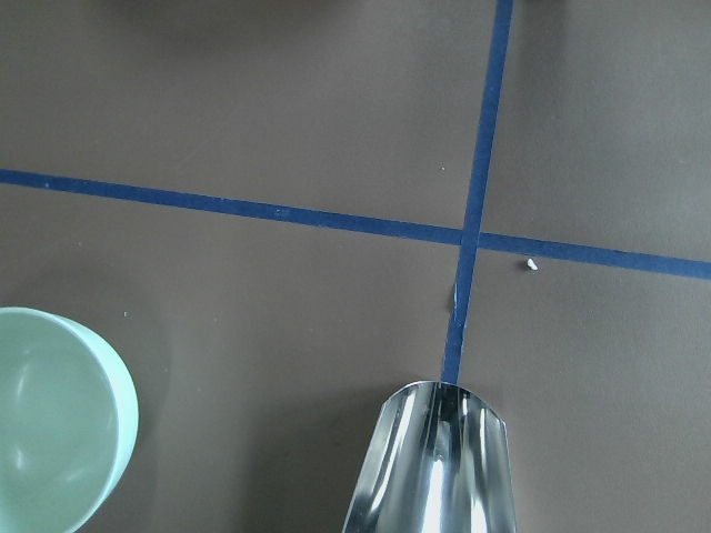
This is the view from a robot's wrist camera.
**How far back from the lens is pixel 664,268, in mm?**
Roughly 299 millimeters from the viewpoint.

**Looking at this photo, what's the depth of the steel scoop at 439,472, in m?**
I'd say 0.285 meters.

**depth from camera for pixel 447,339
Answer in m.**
Depth: 0.312 meters.

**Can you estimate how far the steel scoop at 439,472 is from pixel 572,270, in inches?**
That's roughly 5.5 inches.

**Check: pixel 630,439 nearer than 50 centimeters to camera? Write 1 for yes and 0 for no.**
1

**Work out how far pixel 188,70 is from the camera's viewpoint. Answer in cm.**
It's about 34.2 centimeters away.

